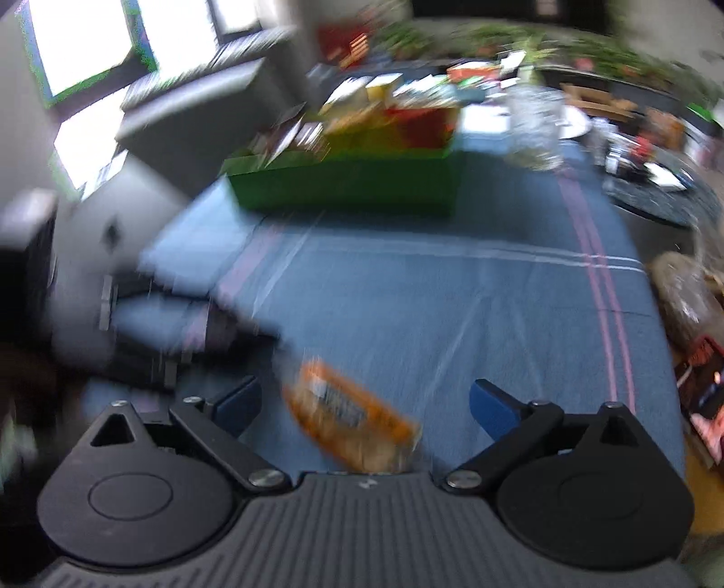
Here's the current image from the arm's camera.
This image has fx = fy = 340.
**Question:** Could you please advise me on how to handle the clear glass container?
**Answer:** Please grip it gently but securely and keep it upright, as it may be breakable.

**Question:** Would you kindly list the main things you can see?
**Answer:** Blue cloth, green bin of packages, orange packet, clear glass, plants, gripper.

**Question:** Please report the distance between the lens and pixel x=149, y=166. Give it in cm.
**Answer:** 76.4

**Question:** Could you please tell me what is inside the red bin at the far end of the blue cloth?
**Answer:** The bin is green; it holds assorted packages.

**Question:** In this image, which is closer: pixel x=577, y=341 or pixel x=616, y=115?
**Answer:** pixel x=577, y=341

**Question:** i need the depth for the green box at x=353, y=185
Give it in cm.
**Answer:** 31.3

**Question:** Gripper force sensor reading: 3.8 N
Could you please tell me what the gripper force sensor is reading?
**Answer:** The gripper force sensor is reading 3.8 N.

